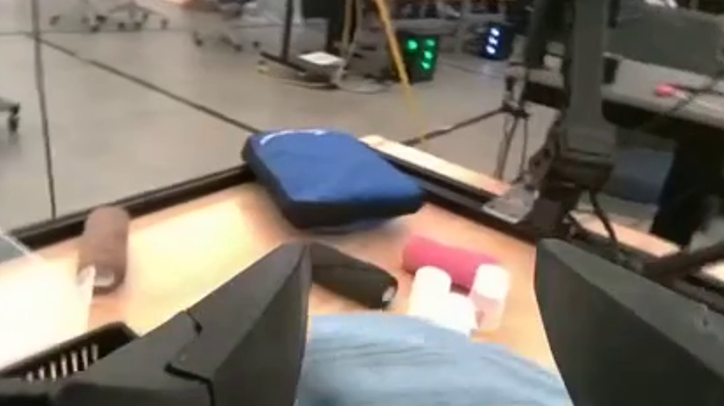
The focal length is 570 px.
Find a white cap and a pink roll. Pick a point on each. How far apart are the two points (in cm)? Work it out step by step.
White cap: pixel (491, 279), depth ≈ 57.2 cm
Pink roll: pixel (456, 259), depth ≈ 62.3 cm
Difference in the image plane ≈ 3.0 cm
Depth difference = 62.3 − 57.2 = 5.1 cm
Straight-line distance = √(difference in the image plane² + depth difference²) = √(3.0² + 5.1²) = 5.9 cm
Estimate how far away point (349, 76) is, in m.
5.08
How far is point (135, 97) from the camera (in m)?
3.77
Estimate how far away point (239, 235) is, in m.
0.66
